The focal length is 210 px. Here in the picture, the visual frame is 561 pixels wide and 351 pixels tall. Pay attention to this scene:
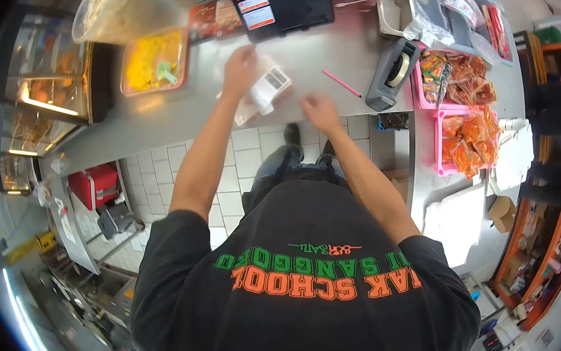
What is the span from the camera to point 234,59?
402mm

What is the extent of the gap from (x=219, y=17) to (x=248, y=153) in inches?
39.63

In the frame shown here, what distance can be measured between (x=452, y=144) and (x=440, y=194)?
0.570 feet

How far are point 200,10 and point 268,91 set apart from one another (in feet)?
1.287

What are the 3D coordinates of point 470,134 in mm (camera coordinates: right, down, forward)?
(563, -118, 426)

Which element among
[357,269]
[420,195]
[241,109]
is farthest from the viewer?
[420,195]

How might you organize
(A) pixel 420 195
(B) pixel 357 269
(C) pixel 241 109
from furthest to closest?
(A) pixel 420 195 → (C) pixel 241 109 → (B) pixel 357 269

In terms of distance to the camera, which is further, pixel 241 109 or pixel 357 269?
pixel 241 109

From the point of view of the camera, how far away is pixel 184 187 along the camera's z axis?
0.320m

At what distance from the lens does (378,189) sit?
38.4cm

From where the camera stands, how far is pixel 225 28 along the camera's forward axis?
0.485m

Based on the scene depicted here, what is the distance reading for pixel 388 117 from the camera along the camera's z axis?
3.402 ft

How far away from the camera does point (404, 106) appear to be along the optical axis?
50.3 cm

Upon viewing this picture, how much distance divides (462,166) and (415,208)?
0.690 feet

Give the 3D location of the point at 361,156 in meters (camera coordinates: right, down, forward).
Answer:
(0.169, -0.040, 0.413)

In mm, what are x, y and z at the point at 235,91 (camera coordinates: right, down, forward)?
(-97, -174, 406)

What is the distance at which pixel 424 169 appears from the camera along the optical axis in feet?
1.779

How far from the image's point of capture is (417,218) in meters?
0.590

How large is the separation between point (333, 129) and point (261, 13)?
357mm

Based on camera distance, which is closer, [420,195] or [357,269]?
[357,269]

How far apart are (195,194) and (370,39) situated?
626mm

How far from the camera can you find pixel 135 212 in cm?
144.3

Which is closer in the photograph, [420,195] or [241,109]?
[241,109]
